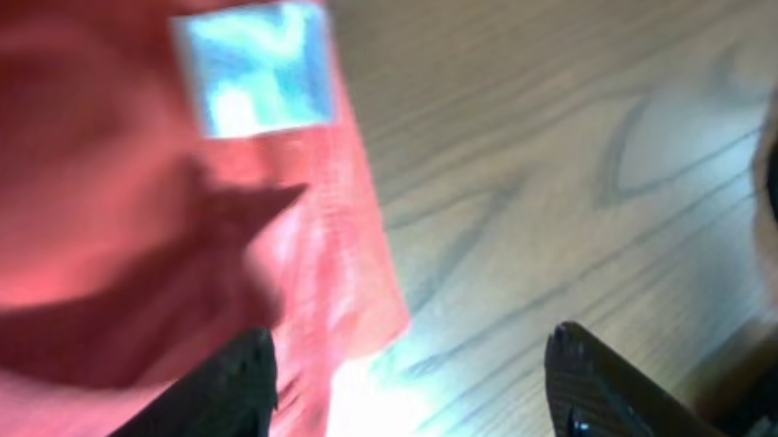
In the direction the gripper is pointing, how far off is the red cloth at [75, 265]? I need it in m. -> 0.07
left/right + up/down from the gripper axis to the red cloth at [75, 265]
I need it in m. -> 0.11 to the left, 0.04 down
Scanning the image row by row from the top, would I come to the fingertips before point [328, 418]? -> yes
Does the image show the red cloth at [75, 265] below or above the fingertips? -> above
